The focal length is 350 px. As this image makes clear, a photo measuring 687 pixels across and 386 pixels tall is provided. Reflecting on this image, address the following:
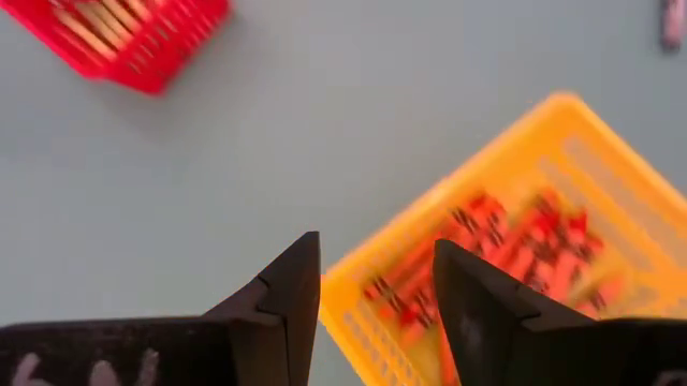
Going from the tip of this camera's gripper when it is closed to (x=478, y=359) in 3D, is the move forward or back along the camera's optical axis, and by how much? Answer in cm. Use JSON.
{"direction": "back", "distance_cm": 3.2}

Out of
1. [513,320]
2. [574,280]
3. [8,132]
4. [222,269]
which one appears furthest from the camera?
[8,132]

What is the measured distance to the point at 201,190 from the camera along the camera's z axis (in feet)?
0.78

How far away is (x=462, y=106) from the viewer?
0.708 feet

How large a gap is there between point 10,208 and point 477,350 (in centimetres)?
34.4

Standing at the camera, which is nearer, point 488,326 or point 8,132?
point 488,326

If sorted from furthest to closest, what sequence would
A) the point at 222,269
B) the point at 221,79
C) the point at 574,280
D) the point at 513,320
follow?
the point at 221,79
the point at 222,269
the point at 574,280
the point at 513,320

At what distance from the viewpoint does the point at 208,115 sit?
0.25m

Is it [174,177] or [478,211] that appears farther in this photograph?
[174,177]

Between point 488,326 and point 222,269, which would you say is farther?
point 222,269

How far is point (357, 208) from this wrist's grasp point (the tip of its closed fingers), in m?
0.11

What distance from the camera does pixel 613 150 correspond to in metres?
0.20

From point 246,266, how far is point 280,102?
0.368 feet

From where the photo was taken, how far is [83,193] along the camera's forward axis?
0.837ft

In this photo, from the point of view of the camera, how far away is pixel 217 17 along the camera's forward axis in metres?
0.26

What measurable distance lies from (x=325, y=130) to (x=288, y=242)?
7.7 centimetres

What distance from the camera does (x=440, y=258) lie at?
0.10 m

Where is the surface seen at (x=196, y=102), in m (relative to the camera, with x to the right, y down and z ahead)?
(-0.109, -0.067, 0.252)

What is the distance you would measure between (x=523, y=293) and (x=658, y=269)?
6.65 inches

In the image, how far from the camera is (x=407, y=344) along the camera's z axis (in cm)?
19.7

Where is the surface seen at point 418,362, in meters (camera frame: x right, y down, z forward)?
(0.039, 0.094, 0.194)

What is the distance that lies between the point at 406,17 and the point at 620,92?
0.14 meters

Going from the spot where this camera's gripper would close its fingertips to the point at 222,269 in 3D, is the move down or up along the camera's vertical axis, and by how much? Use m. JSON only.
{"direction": "down", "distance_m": 0.030}

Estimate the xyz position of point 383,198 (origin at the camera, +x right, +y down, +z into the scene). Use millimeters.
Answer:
(22, 2, 214)

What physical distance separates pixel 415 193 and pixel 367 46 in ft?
0.35

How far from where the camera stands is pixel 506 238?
0.19 m

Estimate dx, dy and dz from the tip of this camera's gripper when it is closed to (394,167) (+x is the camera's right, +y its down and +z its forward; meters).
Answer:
(0.018, -0.035, 0.107)
